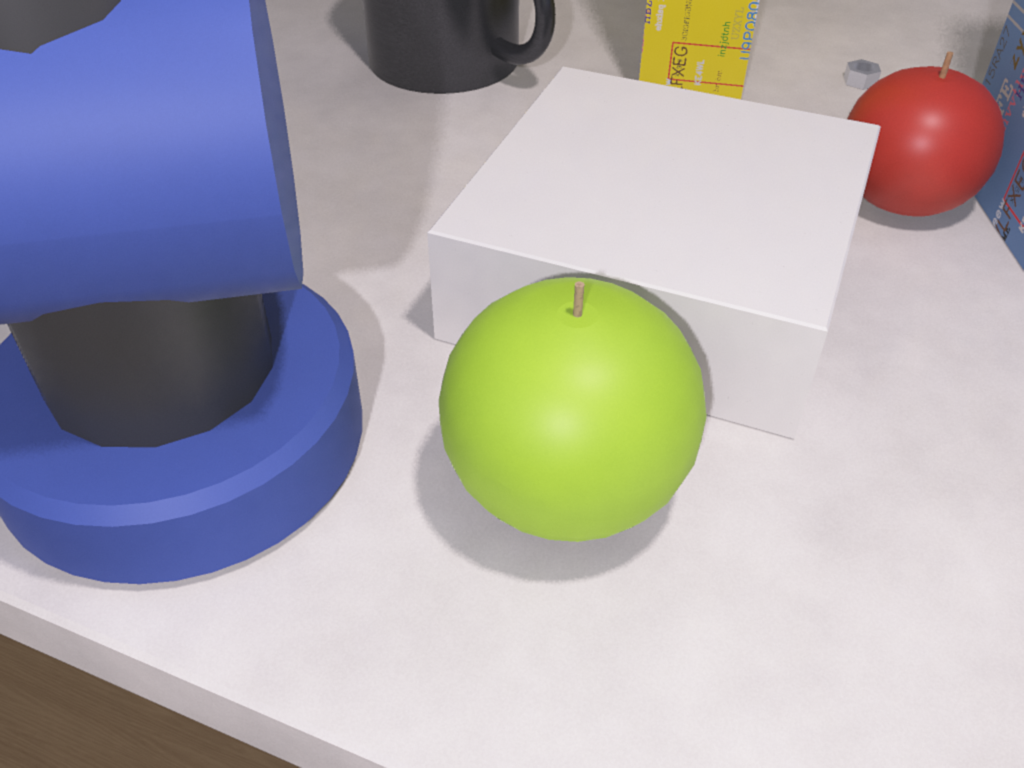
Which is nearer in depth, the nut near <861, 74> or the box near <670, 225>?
The box is nearer.

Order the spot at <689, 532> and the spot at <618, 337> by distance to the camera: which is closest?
Looks like the spot at <618, 337>.

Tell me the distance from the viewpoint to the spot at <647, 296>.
The depth is 0.303m.

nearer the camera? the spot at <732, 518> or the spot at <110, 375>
The spot at <110, 375>, I think.

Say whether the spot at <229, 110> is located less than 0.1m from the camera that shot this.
Nope.

